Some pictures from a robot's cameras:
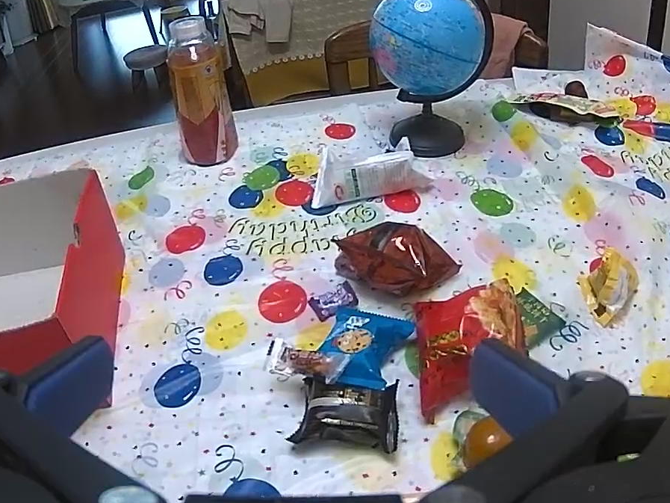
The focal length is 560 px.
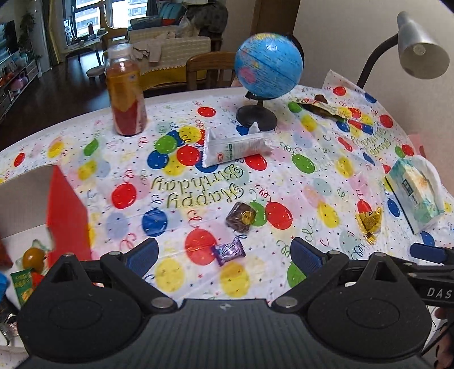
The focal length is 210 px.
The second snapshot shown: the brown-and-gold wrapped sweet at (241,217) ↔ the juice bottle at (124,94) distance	29.9 cm.
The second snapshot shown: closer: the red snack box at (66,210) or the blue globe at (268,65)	The red snack box.
